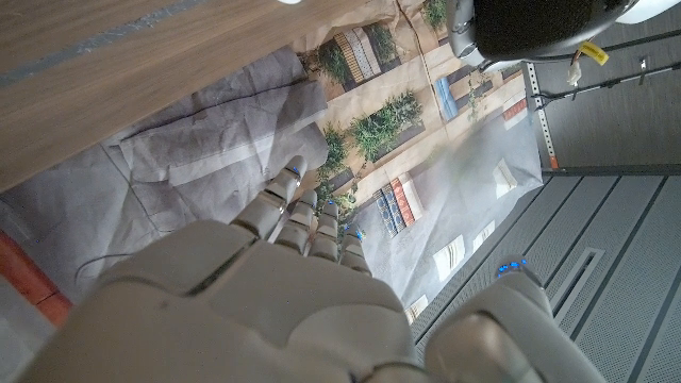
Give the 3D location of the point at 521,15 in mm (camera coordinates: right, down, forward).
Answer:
(112, -108, 150)

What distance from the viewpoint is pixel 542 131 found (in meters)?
2.24

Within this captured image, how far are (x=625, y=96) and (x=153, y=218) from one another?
2.71 meters

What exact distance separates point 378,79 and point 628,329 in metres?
1.69

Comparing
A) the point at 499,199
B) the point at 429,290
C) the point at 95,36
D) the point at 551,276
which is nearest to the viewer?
the point at 95,36

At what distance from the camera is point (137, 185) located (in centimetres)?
46.2

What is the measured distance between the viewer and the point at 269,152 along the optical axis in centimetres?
58.4

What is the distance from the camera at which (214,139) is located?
51.1 centimetres

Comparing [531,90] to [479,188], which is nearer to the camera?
[479,188]

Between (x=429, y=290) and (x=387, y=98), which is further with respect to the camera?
(x=429, y=290)

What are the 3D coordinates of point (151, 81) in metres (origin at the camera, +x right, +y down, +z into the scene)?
(-0.289, -0.164, 0.356)

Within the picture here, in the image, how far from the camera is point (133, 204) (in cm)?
46.1

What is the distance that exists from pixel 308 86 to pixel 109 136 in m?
0.40

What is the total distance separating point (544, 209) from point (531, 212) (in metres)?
0.09

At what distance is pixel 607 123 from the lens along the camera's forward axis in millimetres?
1827

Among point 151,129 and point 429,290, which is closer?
point 151,129

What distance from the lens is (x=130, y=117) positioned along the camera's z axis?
0.41 m

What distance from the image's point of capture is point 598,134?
1905mm

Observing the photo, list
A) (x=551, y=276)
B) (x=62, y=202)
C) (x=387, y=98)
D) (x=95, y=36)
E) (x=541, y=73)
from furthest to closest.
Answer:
(x=541, y=73), (x=551, y=276), (x=387, y=98), (x=62, y=202), (x=95, y=36)

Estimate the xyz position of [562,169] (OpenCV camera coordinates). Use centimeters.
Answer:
(207.0, -26.6, 226.6)

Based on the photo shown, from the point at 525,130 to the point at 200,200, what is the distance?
47.76 inches

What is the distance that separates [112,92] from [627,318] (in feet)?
6.88

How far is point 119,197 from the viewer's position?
0.45 metres
